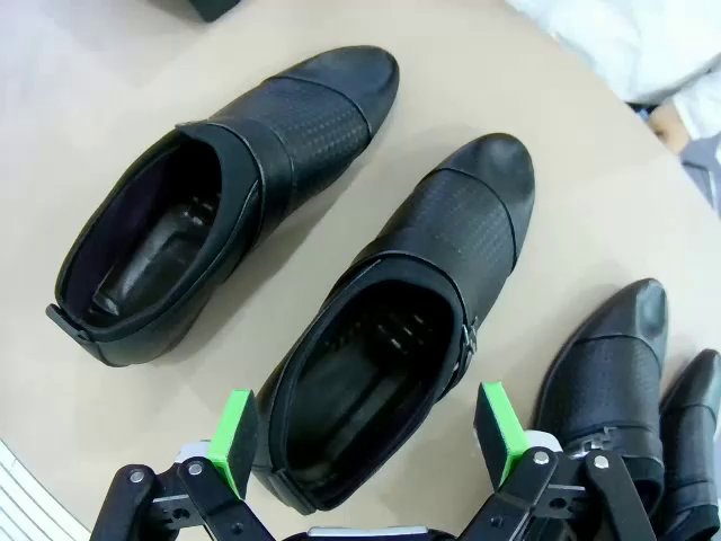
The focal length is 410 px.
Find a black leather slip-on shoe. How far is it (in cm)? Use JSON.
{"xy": [317, 395], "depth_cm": 17.6}
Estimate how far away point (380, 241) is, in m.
0.199
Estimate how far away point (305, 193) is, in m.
0.226
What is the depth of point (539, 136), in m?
0.305
